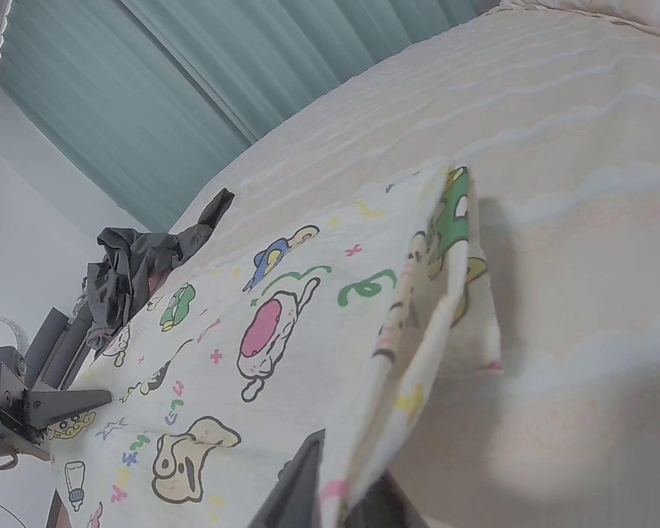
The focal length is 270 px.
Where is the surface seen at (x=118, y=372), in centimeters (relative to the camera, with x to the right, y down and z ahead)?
(-16.9, 8.1, 16.5)

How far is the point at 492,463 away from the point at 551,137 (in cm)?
17.7

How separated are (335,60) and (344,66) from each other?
5.4 cm

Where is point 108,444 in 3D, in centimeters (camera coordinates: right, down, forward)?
(-13.3, 10.2, 10.6)

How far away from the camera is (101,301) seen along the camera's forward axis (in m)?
0.47

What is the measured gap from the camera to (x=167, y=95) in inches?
55.12

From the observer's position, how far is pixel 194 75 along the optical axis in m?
1.30

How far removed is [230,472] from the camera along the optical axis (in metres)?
0.08

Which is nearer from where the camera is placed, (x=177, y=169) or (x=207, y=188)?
(x=207, y=188)

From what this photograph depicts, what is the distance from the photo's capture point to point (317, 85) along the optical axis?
130.7 centimetres

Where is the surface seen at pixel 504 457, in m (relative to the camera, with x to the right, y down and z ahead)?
(0.050, 0.054, 0.055)

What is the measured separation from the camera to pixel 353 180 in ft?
0.78

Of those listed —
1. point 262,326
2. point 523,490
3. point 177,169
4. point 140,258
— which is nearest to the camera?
point 523,490

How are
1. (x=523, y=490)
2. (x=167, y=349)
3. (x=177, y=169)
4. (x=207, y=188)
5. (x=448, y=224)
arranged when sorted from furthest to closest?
(x=177, y=169)
(x=207, y=188)
(x=167, y=349)
(x=448, y=224)
(x=523, y=490)

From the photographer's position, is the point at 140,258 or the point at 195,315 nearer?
the point at 195,315

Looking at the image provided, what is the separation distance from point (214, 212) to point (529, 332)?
0.51m

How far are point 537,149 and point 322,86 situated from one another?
4.858 feet

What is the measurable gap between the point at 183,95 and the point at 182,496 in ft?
6.40

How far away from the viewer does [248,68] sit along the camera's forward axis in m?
1.27

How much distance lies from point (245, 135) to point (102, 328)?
1.46 m

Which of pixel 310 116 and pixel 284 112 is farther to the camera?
pixel 284 112

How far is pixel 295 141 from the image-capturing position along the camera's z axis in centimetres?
57.2

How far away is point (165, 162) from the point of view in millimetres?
1781
